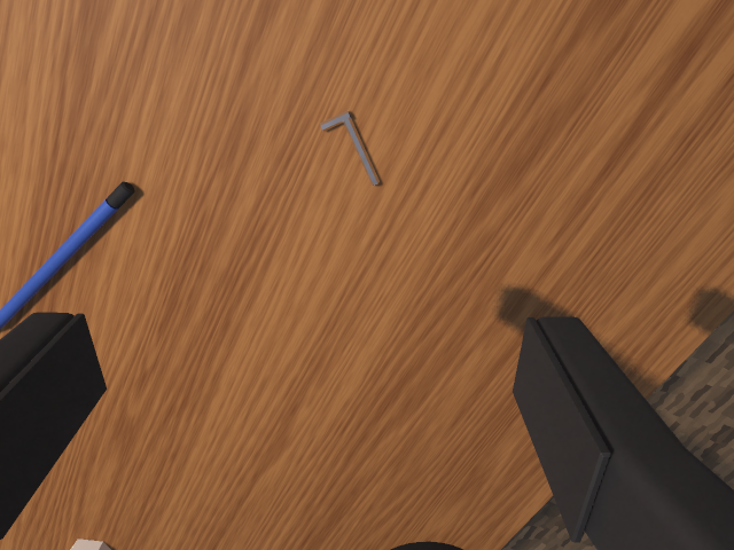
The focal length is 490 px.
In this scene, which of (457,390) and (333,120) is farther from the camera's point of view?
(457,390)

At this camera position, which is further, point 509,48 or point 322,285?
point 322,285

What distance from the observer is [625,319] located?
264mm

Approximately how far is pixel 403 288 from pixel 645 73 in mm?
147

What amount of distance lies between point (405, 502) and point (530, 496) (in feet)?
0.274

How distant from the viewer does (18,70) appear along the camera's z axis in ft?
0.722

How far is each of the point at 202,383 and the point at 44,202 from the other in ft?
0.425

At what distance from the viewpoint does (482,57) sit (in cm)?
21.1

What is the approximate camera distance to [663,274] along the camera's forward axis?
0.252m

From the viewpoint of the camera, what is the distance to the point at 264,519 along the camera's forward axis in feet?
1.128

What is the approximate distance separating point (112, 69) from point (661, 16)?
0.237 meters

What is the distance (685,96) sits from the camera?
0.215 m

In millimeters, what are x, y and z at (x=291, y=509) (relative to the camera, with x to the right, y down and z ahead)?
(-52, 163, 338)

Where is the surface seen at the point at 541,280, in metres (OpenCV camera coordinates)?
(0.092, 0.003, 0.256)

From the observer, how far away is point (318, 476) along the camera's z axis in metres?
0.324

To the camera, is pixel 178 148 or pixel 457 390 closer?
pixel 178 148

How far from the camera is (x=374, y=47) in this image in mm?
211
